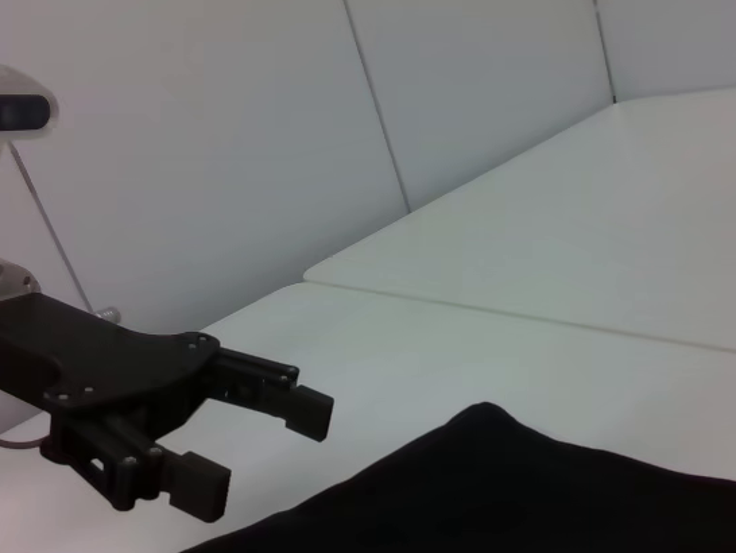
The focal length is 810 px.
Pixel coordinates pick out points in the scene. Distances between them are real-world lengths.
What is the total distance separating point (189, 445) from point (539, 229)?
39.7 cm

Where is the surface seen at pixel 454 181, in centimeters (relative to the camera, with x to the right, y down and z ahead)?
(11.7, -12.8, 109.9)

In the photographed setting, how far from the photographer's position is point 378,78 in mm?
1008

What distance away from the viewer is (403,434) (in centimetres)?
51.0

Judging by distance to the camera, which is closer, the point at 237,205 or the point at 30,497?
the point at 30,497

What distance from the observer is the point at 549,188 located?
3.048 ft

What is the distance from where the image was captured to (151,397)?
0.347 meters

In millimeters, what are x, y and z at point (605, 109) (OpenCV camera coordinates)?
(355, -248, 1218)

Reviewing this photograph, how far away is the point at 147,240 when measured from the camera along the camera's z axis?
872 mm

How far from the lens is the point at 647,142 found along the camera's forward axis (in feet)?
3.180

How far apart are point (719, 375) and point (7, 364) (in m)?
0.363

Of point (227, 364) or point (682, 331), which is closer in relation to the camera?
point (227, 364)

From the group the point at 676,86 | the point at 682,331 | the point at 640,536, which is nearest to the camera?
the point at 640,536

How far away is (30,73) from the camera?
78.4 centimetres

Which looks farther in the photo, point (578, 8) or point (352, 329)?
point (578, 8)

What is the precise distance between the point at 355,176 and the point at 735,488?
2.317 feet

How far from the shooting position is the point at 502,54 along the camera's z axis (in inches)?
43.85

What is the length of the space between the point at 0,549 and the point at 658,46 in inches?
39.80

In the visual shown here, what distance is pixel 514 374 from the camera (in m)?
0.532

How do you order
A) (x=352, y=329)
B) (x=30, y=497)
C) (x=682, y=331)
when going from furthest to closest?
(x=352, y=329), (x=30, y=497), (x=682, y=331)

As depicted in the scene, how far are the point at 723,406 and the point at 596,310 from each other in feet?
0.527

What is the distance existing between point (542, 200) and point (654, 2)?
41.1 cm

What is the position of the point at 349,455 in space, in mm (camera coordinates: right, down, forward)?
(-11, 112, 509)
